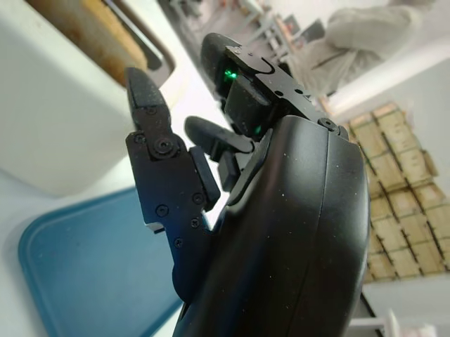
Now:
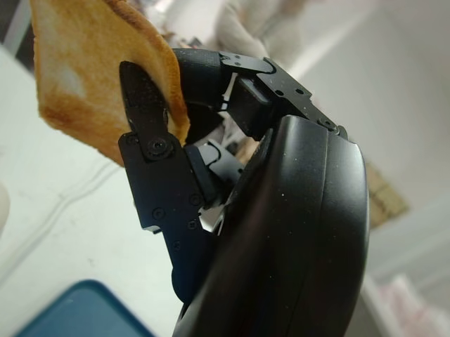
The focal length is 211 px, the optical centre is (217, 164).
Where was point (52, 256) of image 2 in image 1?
hidden
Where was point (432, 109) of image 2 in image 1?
out of view
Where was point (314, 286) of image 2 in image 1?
on the gripper
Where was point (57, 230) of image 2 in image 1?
hidden
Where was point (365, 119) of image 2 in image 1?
out of view
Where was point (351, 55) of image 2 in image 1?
out of view
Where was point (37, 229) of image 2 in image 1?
hidden
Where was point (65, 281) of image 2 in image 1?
hidden
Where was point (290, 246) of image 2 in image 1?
on the gripper
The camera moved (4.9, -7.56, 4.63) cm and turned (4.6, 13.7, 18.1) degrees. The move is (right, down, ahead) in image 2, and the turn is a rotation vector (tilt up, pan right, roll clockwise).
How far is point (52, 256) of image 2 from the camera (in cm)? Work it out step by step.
Match in image 1: hidden, so can't triangulate
Depth ≈ 27.1 cm
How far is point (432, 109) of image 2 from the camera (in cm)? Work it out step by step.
Match in image 1: out of view, so can't triangulate
Depth ≈ 229.2 cm
